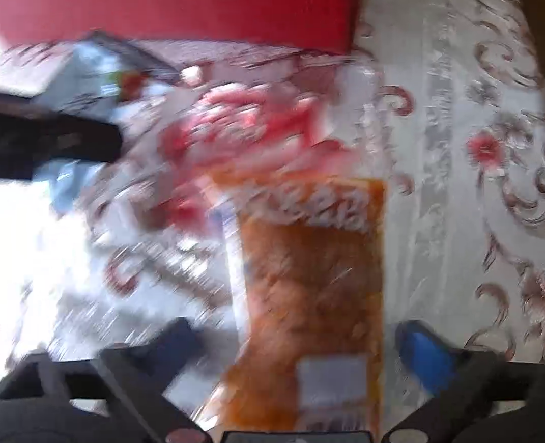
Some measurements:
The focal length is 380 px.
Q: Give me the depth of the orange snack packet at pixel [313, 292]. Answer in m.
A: 0.125 m
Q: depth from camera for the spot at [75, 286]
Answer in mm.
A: 167 mm
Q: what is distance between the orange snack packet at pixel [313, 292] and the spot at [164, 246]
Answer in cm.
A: 7.9 cm
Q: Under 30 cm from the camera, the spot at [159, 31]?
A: yes
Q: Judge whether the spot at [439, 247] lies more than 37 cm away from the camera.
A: no
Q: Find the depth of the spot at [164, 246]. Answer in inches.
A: 6.7 in
